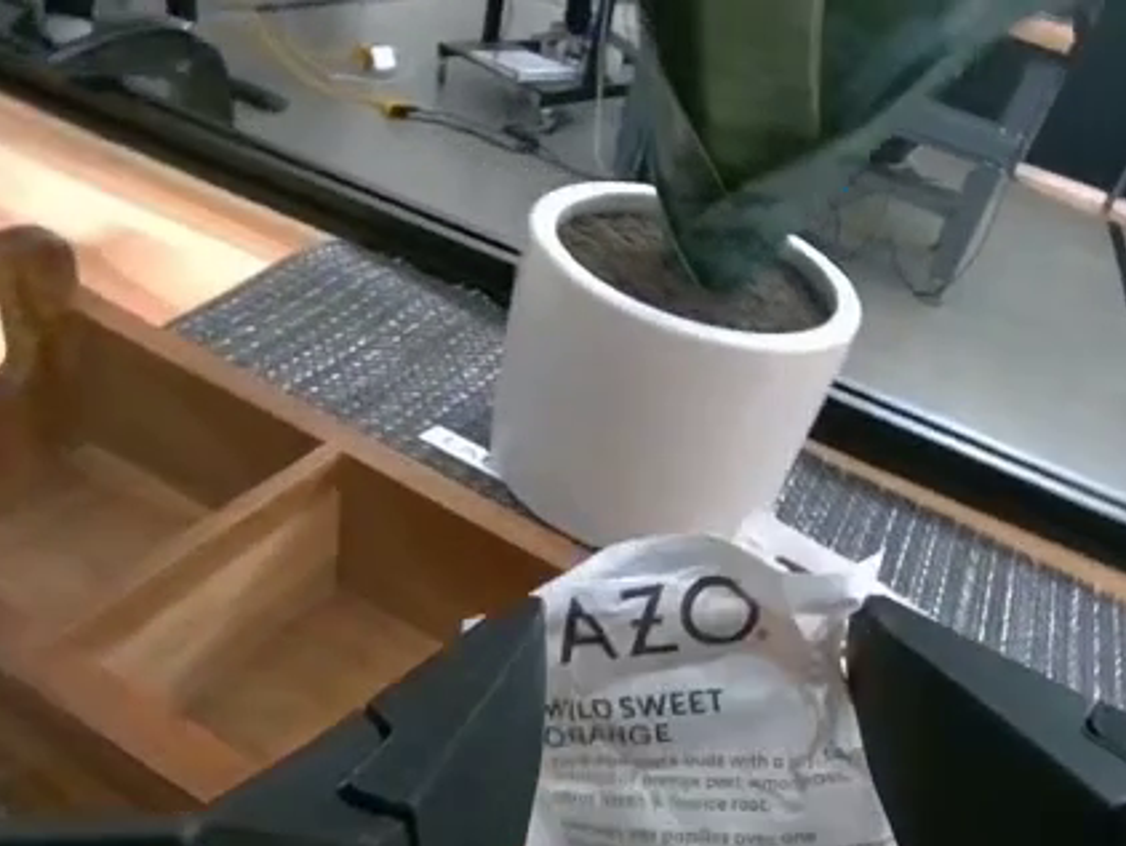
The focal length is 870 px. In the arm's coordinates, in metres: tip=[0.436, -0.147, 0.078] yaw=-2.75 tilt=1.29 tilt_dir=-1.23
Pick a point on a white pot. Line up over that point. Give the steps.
White pot: pixel (657, 404)
Going straight down, the gripper lands at: (710, 629)
Gap right in the image ≈ 0.004 m
Gap up in the image ≈ 0.111 m
Image right, in the arm's axes = (cos(yaw), sin(yaw)) = (cos(-2.75), sin(-2.75)) = (-0.924, -0.382)
Image up, in the arm's axes = (-sin(yaw), cos(yaw)) = (0.382, -0.924)
Move = gap right × image right + gap up × image up = 0.004 × (-0.924, -0.382) + 0.111 × (0.382, -0.924) = (0.039, -0.104) m
Target = tip + move = (0.436, -0.147) + (0.039, -0.104) = (0.475, -0.251) m
Length of the move = √(0.039² + (-0.104)²) = 0.111 m
Lined up to begin with (within 0.02 m)? 0.111 ≥ 0.02, so no
